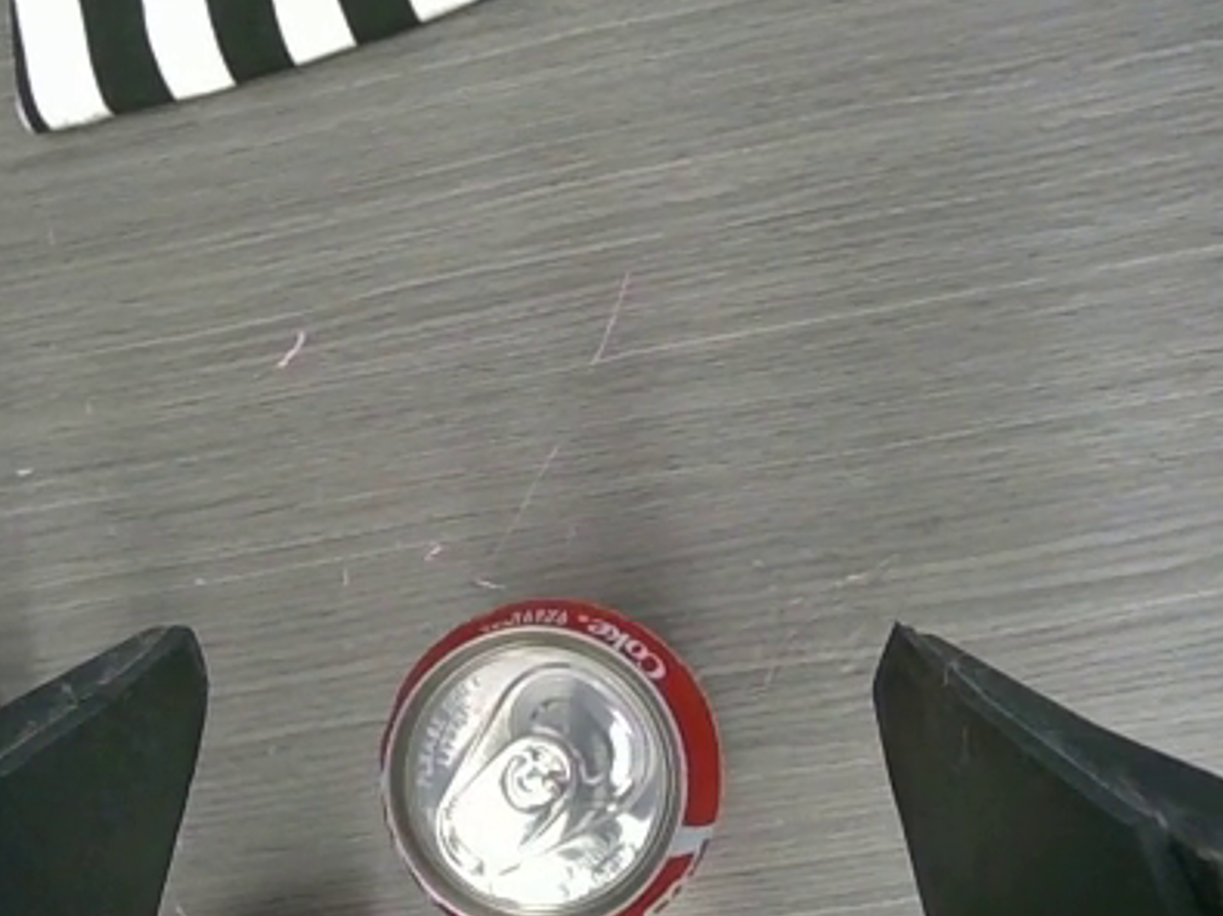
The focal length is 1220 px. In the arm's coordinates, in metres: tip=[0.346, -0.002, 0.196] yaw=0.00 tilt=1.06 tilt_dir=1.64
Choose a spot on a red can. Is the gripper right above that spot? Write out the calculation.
Red can: at (552, 744)
Going straight down, the gripper lands at: (589, 681)
Error right in the picture: about -0.006 m
Error up in the picture: about -0.011 m
Picture right, in the arm's axes = (cos(yaw), sin(yaw)) = (cos(0.00), sin(0.00)) = (1.000, 0.000)
Picture up, in the arm's axes = (-sin(yaw), cos(yaw)) = (0.000, 1.000)
Move = error right * picture right + error up * picture up = -0.006 * (1.000, 0.000) + (-0.011) * (0.000, 1.000) = (-0.006, -0.011) m
New position = tip + move = (0.346, -0.002) + (-0.006, -0.011) = (0.340, -0.013) m
Length of the move = sqrt((-0.006)^2 + (-0.011)^2) = 0.013 m
Lined up (within 0.02 m)? 0.013 < 0.02, so yes
